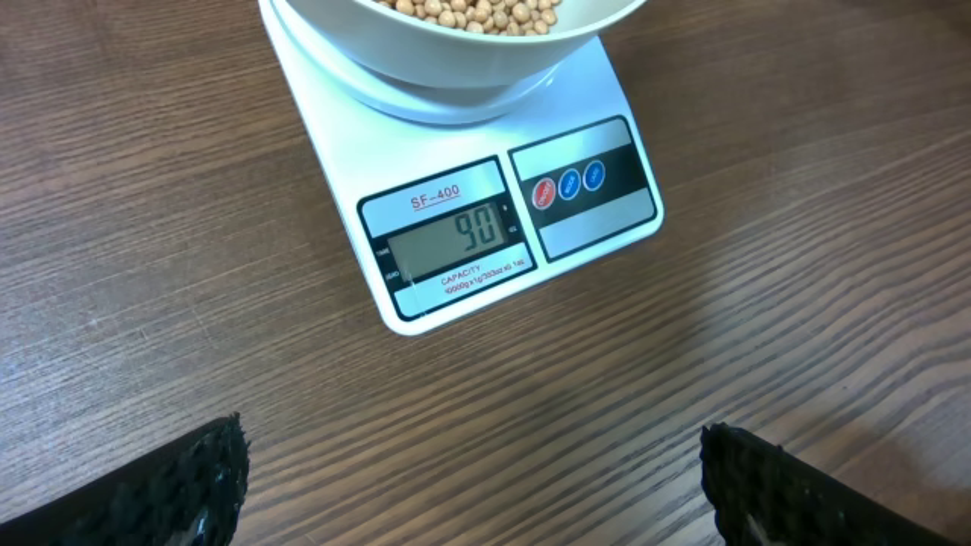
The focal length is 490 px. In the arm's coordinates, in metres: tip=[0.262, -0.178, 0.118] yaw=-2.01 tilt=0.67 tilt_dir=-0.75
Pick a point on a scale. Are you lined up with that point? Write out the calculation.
Scale: pixel (493, 187)
Where the gripper would land if lowered vertically: (415, 400)
Gap right in the image ≈ 0.030 m
Gap up in the image ≈ 0.095 m
Image right, in the arm's axes = (cos(yaw), sin(yaw)) = (cos(-2.01), sin(-2.01)) = (-0.425, -0.905)
Image up, in the arm's axes = (-sin(yaw), cos(yaw)) = (0.905, -0.425)
Move = gap right * image right + gap up * image up = 0.030 * (-0.425, -0.905) + 0.095 * (0.905, -0.425) = (0.073, -0.068) m
New position = tip + move = (0.262, -0.178) + (0.073, -0.068) = (0.335, -0.246) m
Length of the move = sqrt(0.073^2 + (-0.068)^2) = 0.100 m
Lined up (within 0.02 m)? 0.100 >= 0.02, so no
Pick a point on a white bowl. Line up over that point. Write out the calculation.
White bowl: pixel (433, 55)
Where the gripper would land if lowered vertically: (415, 400)
Gap right in the image ≈ -0.008 m (measured in the arm's xy plane; from this camera angle, the point appears right of the landing spot)
Gap up in the image ≈ 0.109 m
Image right, in the arm's axes = (cos(yaw), sin(yaw)) = (cos(-2.01), sin(-2.01)) = (-0.425, -0.905)
Image up, in the arm's axes = (-sin(yaw), cos(yaw)) = (0.905, -0.425)
Move = gap right * image right + gap up * image up = -0.008 * (-0.425, -0.905) + 0.109 * (0.905, -0.425) = (0.102, -0.039) m
New position = tip + move = (0.262, -0.178) + (0.102, -0.039) = (0.364, -0.217) m
Length of the move = sqrt(0.102^2 + (-0.039)^2) = 0.109 m
Already lined up (within 0.02 m)? 0.109 >= 0.02, so no
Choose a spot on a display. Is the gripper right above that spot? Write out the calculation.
Display: pixel (460, 235)
Where the gripper would land if lowered vertically: (415, 400)
Gap right in the image ≈ 0.015 m
Gap up in the image ≈ 0.071 m
Image right, in the arm's axes = (cos(yaw), sin(yaw)) = (cos(-2.01), sin(-2.01)) = (-0.425, -0.905)
Image up, in the arm's axes = (-sin(yaw), cos(yaw)) = (0.905, -0.425)
Move = gap right * image right + gap up * image up = 0.015 * (-0.425, -0.905) + 0.071 * (0.905, -0.425) = (0.058, -0.044) m
New position = tip + move = (0.262, -0.178) + (0.058, -0.044) = (0.320, -0.222) m
Length of the move = sqrt(0.058^2 + (-0.044)^2) = 0.073 m
Lined up (within 0.02 m)? 0.073 >= 0.02, so no
